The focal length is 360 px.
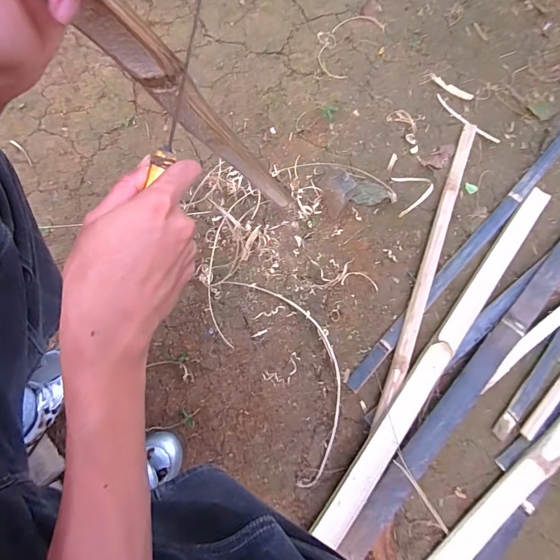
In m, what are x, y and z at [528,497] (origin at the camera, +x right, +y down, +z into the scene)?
(0.417, 0.356, 0.677)

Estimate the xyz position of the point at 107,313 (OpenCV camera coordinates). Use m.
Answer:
(-0.102, 0.018, 0.214)

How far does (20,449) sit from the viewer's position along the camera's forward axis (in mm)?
430

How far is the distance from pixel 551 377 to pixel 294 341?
0.48 metres

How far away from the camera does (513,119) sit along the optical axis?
81.6 centimetres

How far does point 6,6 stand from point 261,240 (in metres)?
0.60

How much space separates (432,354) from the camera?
0.69m

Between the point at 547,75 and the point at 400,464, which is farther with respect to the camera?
the point at 547,75

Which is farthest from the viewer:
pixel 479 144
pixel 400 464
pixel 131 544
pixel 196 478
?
pixel 479 144

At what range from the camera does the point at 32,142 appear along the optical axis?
75.4cm

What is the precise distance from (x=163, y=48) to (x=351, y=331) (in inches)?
23.89

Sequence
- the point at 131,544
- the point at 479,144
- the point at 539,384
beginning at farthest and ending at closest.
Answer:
the point at 479,144 → the point at 539,384 → the point at 131,544

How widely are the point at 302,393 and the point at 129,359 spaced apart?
0.51m

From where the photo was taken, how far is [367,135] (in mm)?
795

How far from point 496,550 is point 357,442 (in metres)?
0.26

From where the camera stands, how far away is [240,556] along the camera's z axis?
321 millimetres

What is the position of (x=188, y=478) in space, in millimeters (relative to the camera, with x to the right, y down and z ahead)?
(-127, 264, 531)

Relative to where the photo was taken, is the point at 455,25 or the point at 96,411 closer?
the point at 96,411

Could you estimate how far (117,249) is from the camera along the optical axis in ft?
0.71

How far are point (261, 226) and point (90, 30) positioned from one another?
55.2 centimetres

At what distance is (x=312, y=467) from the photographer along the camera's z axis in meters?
0.68

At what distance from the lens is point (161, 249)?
232 mm

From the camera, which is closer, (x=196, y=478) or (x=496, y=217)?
(x=196, y=478)
